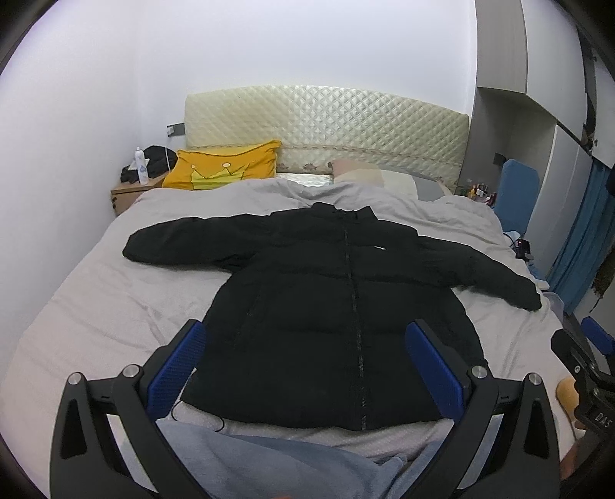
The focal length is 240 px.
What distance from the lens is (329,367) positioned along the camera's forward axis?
0.32 metres

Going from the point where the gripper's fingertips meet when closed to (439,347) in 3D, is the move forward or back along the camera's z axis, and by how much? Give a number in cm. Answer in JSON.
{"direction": "back", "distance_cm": 4.9}

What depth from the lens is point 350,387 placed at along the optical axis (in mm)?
294

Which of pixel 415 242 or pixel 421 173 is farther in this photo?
pixel 421 173

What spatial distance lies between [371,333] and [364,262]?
220mm

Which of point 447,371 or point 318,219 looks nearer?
point 447,371

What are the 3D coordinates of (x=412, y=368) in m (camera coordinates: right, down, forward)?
(0.171, 0.183, 0.314)

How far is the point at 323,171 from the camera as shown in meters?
1.27

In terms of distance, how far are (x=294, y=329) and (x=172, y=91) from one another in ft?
5.12

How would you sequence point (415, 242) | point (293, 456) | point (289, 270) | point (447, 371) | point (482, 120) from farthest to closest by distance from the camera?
point (482, 120) → point (415, 242) → point (289, 270) → point (293, 456) → point (447, 371)

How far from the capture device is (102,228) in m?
1.02

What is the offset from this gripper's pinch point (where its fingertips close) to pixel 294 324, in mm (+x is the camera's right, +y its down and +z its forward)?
(-17, 90, 266)

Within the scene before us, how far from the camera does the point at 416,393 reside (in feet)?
0.90

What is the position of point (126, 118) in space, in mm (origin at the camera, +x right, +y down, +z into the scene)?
(-1163, -875, 1027)

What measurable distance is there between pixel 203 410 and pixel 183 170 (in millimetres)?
1129

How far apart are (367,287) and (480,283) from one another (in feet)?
1.13

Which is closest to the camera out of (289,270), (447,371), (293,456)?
(447,371)

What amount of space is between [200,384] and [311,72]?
4.589 feet

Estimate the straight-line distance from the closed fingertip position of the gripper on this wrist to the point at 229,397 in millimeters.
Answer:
247

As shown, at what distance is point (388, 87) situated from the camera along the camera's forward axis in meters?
1.03

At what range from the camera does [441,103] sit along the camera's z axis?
1035 millimetres

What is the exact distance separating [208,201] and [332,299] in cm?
62.5

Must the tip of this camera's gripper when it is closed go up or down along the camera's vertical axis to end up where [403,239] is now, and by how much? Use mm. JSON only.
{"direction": "up", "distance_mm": 72}

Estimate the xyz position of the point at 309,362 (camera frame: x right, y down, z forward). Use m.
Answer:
(0.008, 0.165, 0.330)

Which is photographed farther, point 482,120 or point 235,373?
point 482,120

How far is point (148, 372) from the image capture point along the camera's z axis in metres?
0.07

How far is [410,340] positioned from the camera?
0.10m
